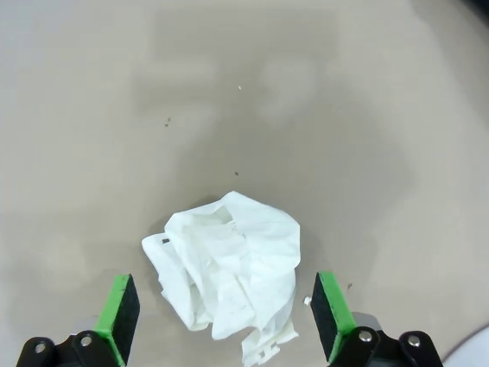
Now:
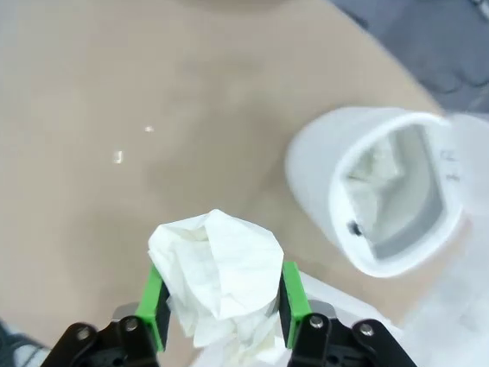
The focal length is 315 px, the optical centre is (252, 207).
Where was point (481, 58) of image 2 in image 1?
out of view
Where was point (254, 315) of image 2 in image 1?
moved
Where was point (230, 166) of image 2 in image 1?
hidden
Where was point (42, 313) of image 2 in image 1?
out of view
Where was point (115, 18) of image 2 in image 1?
[350, 47]
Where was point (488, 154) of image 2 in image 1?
out of view
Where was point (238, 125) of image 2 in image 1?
[433, 322]
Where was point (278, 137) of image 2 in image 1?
[458, 338]
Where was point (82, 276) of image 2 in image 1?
out of view
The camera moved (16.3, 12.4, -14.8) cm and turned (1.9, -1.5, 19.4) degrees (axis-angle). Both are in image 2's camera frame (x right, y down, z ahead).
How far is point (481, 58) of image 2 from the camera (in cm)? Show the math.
In image 1: out of view, so can't triangulate
Depth ≈ 122.9 cm
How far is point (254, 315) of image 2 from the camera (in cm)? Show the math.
In image 1: it moved, so can't triangulate
Depth ≈ 12.4 cm
